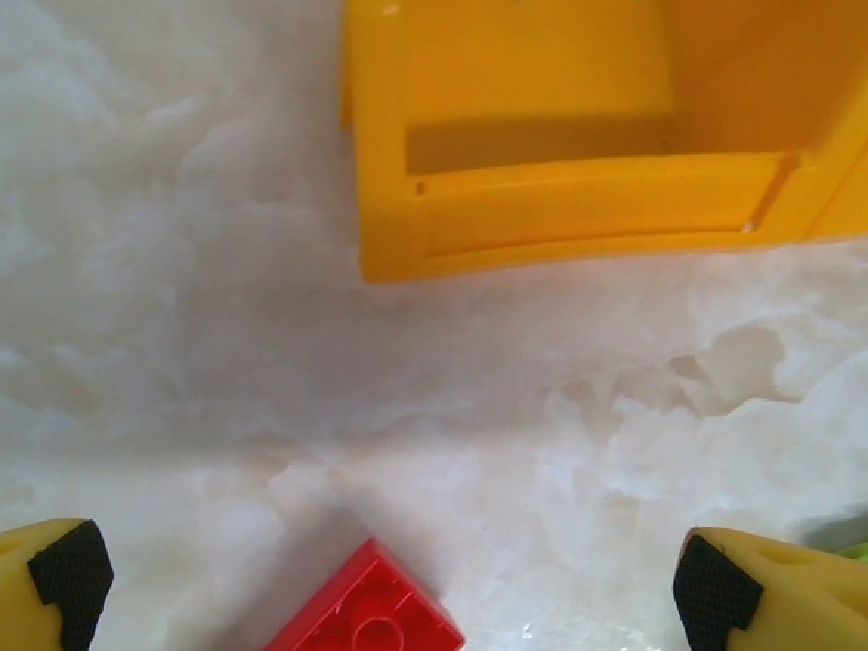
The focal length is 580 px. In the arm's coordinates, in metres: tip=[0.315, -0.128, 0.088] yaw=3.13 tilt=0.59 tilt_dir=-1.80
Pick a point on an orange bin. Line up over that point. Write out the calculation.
Orange bin: at (540, 120)
Spot straight below the gripper: (350, 489)
Offset right in the image: about 0.057 m
Offset up in the image: about 0.115 m
Image right, in the arm's axes = (cos(yaw), sin(yaw)) = (cos(3.13), sin(3.13)) = (-1.000, 0.012)
Image up, in the arm's axes = (-sin(yaw), cos(yaw)) = (-0.012, -1.000)
Move = offset right * image right + offset up * image up = 0.057 * (-1.000, 0.012) + 0.115 * (-0.012, -1.000) = (-0.058, -0.114) m
Goal = tip + move = (0.315, -0.128) + (-0.058, -0.114) = (0.257, -0.242) m
Length of the move = sqrt((-0.058)^2 + (-0.114)^2) = 0.128 m
Lined up before the move (within 0.02 m)? 0.128 >= 0.02, so no
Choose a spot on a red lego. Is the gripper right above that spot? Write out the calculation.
Red lego: at (370, 632)
Spot straight below the gripper: (350, 489)
Offset right in the image: about 0.003 m
Offset up in the image: about -0.033 m
Image right, in the arm's axes = (cos(yaw), sin(yaw)) = (cos(3.13), sin(3.13)) = (-1.000, 0.012)
Image up, in the arm's axes = (-sin(yaw), cos(yaw)) = (-0.012, -1.000)
Move = offset right * image right + offset up * image up = 0.003 * (-1.000, 0.012) + (-0.033) * (-0.012, -1.000) = (-0.003, 0.033) m
Goal = tip + move = (0.315, -0.128) + (-0.003, 0.033) = (0.312, -0.095) m
Length of the move = sqrt((-0.003)^2 + 0.033^2) = 0.033 m
Lined up (within 0.02 m)? 0.033 >= 0.02, so no
